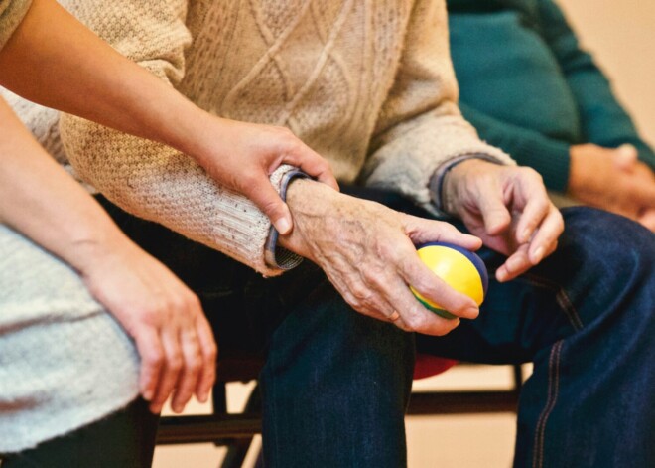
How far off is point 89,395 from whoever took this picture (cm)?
79.4
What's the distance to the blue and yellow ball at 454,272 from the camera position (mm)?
925
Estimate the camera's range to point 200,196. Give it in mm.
1007
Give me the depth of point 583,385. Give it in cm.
104.3
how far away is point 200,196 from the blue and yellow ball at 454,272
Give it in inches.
9.0
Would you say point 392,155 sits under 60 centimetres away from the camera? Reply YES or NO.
NO.
